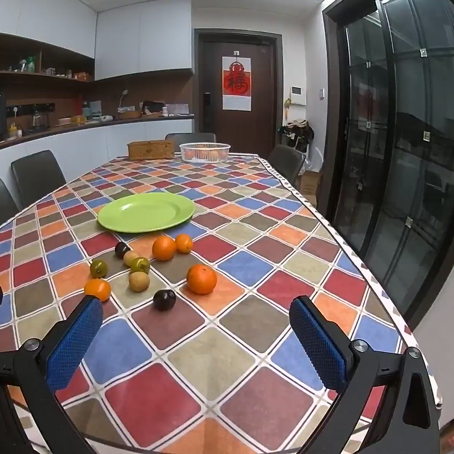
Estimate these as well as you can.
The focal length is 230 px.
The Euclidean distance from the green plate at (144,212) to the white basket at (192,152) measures 0.639 meters.
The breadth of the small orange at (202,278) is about 0.039 meters.
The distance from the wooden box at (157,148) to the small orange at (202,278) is 1.022 meters.
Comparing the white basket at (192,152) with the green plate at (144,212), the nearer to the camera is the green plate.
